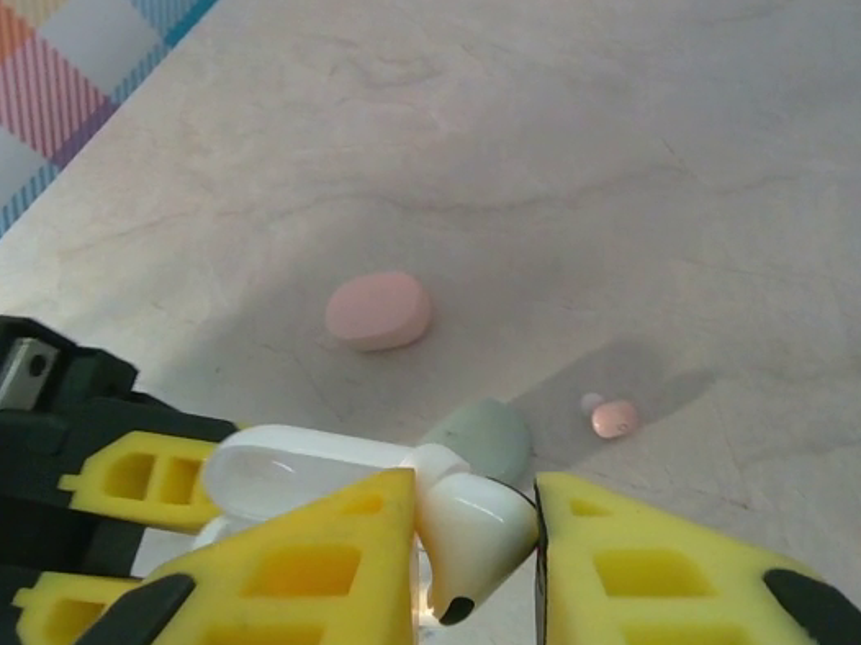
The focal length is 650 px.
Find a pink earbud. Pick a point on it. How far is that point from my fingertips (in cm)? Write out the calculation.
Where the fingertips would meet: pixel (477, 506), depth: about 9.3 cm
Pink earbud: pixel (614, 418), depth: about 29.8 cm
Ahead = object depth - fingertip depth = 29.8 - 9.3 = 20.5 cm
Right of the fingertips: about 6.7 cm
Down from the fingertips: about 3.6 cm
Distance = sqrt(ahead^2 + right^2 + down^2) = sqrt(20.5^2 + 6.7^2 + 3.6^2) = 21.9 cm
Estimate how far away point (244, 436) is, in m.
0.139
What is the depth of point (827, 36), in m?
0.382
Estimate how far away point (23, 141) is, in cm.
61.8
